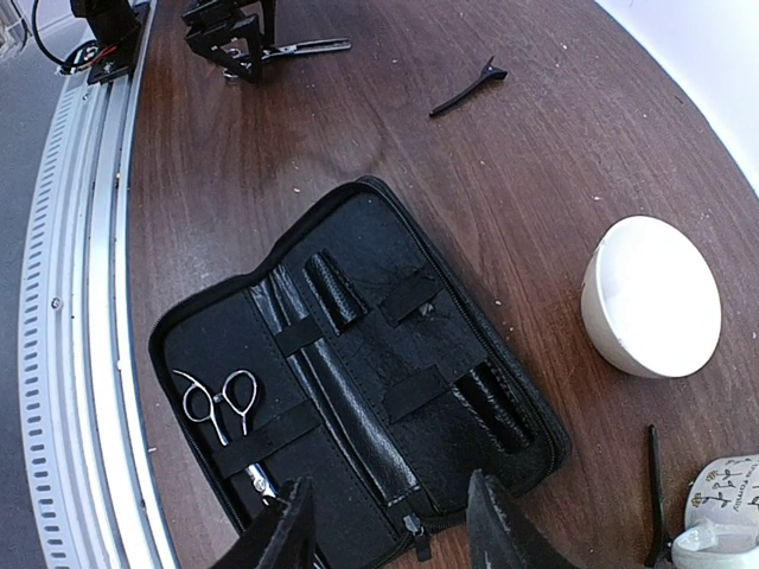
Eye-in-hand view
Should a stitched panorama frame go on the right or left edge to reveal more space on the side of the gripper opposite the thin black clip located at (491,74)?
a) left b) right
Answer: a
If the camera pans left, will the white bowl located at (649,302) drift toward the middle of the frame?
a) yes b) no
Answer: b
